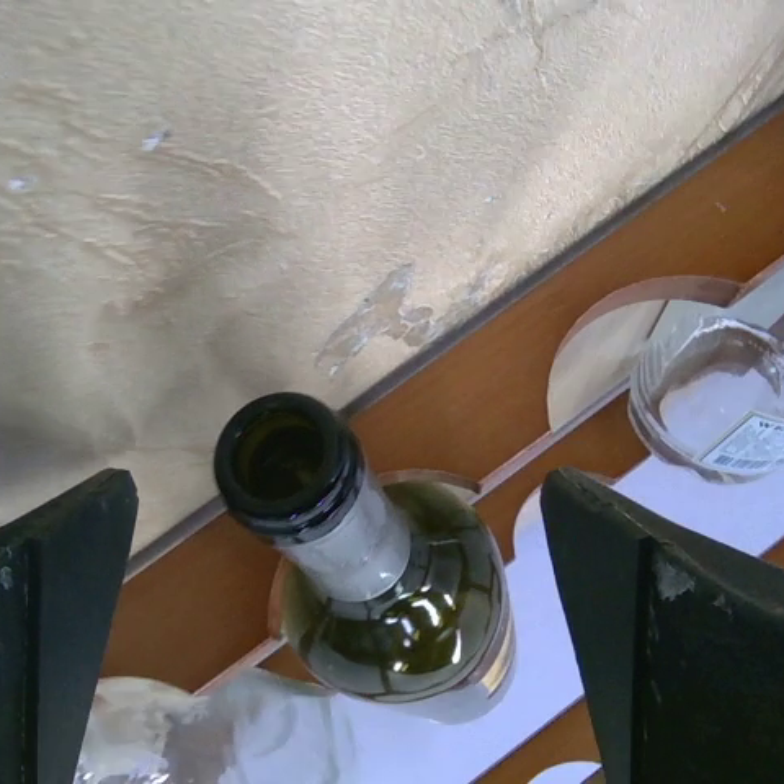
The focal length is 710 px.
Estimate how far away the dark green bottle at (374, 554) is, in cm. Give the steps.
Real size: about 6.2 cm
Edge pixels: (282, 596), (472, 511)
Size in pixels = sqrt((472 - 282)^2 + (596 - 511)^2) = 208 px
Depth = focal length * real size / size in pixels = 710 * 6.2 / 208 = 21.2 cm
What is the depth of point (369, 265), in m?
0.159
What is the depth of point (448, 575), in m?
0.202
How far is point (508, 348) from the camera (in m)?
0.205
